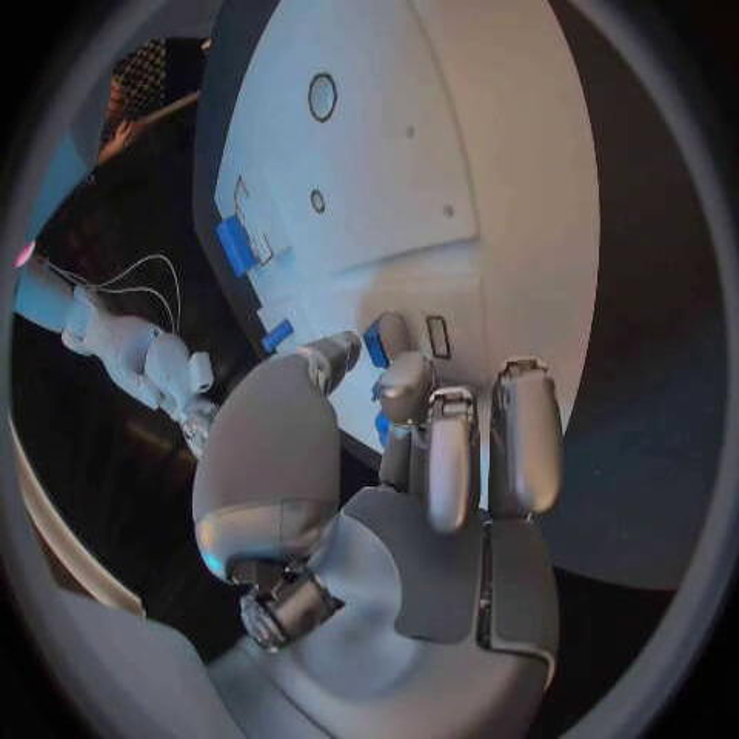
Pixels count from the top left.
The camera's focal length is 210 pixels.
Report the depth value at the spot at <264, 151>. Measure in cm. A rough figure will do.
11 cm
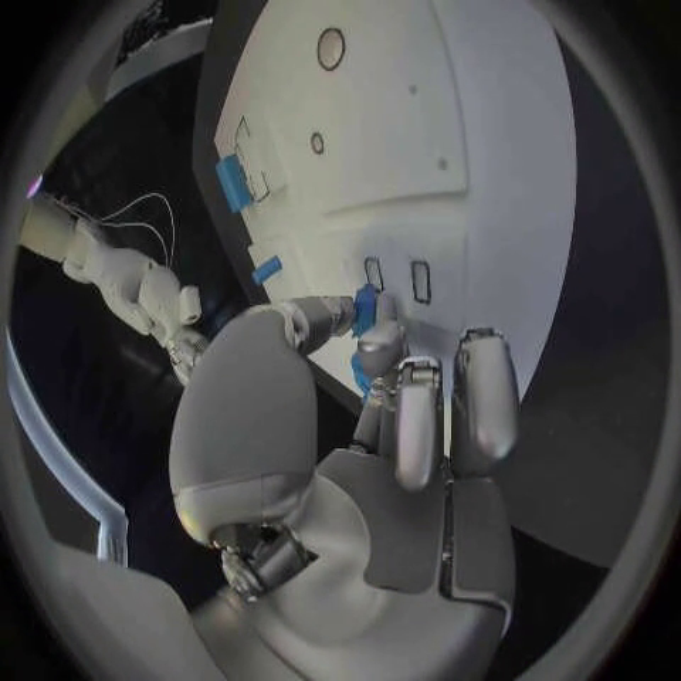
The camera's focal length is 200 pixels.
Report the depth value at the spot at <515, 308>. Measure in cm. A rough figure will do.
8 cm
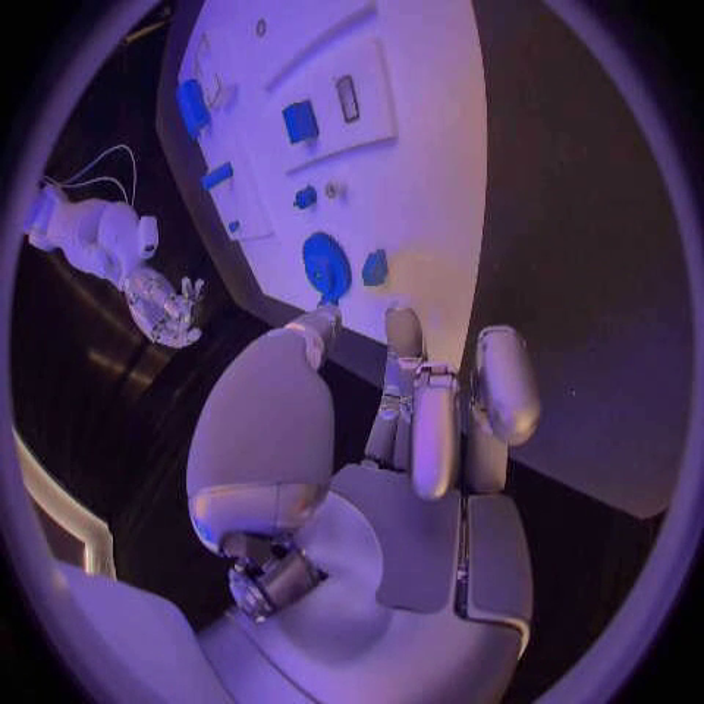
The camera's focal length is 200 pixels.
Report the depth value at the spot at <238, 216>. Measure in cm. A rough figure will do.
24 cm
